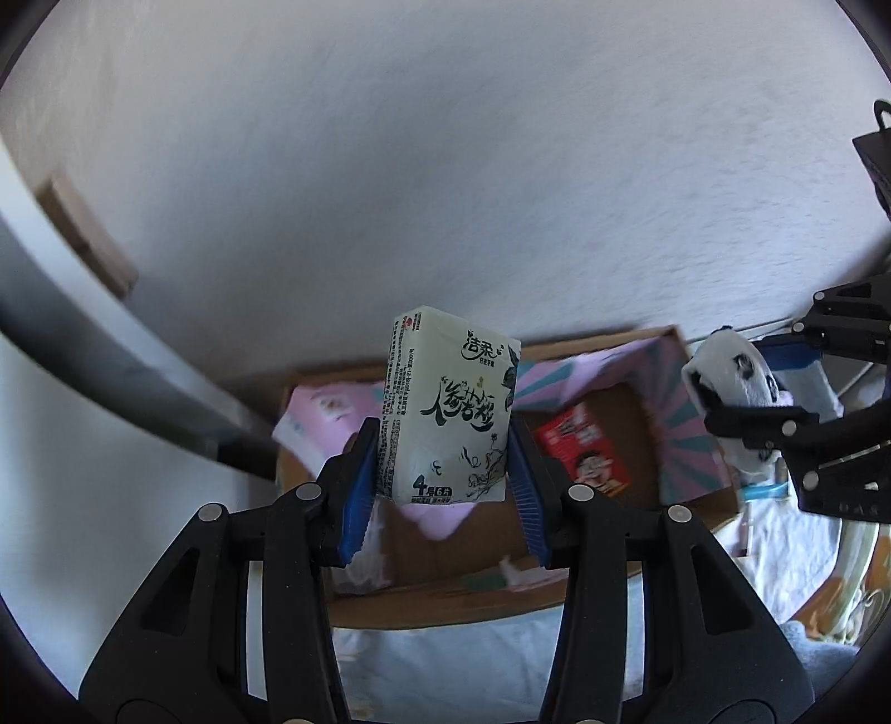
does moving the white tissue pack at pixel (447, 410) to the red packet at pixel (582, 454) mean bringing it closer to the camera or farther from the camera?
farther
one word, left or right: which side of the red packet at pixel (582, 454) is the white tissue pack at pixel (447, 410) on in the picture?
left
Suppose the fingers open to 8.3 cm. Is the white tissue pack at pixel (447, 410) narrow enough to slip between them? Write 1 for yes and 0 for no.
1
